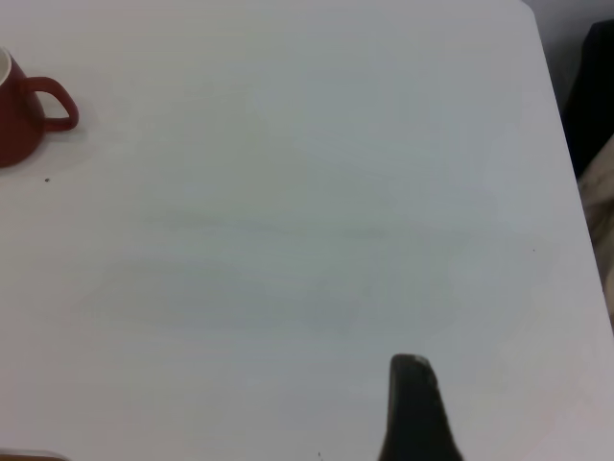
- please estimate depth for the surface at (x=521, y=199)
- Around 21.0 inches
- Can you measure the surface at (x=45, y=352) to the surface at (x=540, y=272)?
- Around 15.7 inches
- depth check: the surface at (x=570, y=257) beyond the surface at (x=252, y=437)? Write 1 for yes and 0 for no.
- 1
- In this image, which is closer: the surface at (x=601, y=187) or the surface at (x=45, y=352)?
- The surface at (x=45, y=352)
- Report the depth value at the surface at (x=540, y=272).
- Around 19.5 inches
- is the surface at (x=163, y=132) further away than 10 inches from cam
Write 1 for yes and 0 for no.
- 1
